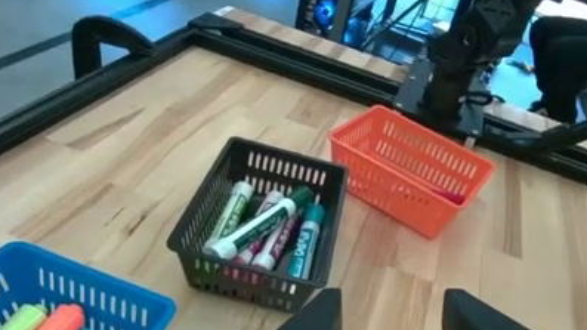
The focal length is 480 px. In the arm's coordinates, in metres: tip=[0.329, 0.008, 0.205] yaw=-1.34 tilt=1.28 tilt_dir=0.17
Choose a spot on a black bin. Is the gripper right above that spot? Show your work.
Black bin: pixel (255, 163)
Where the gripper would land: below the image
Offset right in the image ≈ -0.072 m
Offset up in the image ≈ 0.317 m
Image right, in the arm's axes = (cos(yaw), sin(yaw)) = (cos(-1.34), sin(-1.34)) = (0.229, -0.973)
Image up, in the arm's axes = (-sin(yaw), cos(yaw)) = (0.973, 0.229)
Move = offset right × image right + offset up × image up = -0.072 × (0.229, -0.973) + 0.317 × (0.973, 0.229) = (0.292, 0.143) m
Target = tip + move = (0.329, 0.008) + (0.292, 0.143) = (0.621, 0.151) m
Distance to move = √(0.292² + 0.143²) = 0.325 m
Lined up (within 0.02 m)? 0.325 ≥ 0.02, so no
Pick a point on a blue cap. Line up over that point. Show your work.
Blue cap: pixel (314, 215)
Where the gripper would land: below the image
Offset right in the image ≈ -0.011 m
Offset up in the image ≈ 0.278 m
Image right, in the arm's axes = (cos(yaw), sin(yaw)) = (cos(-1.34), sin(-1.34)) = (0.229, -0.973)
Image up, in the arm's axes = (-sin(yaw), cos(yaw)) = (0.973, 0.229)
Move = offset right × image right + offset up × image up = -0.011 × (0.229, -0.973) + 0.278 × (0.973, 0.229) = (0.268, 0.074) m
Target = tip + move = (0.329, 0.008) + (0.268, 0.074) = (0.597, 0.082) m
Distance to move = √(0.268² + 0.074²) = 0.278 m
Lined up already (within 0.02 m)? 0.278 ≥ 0.02, so no
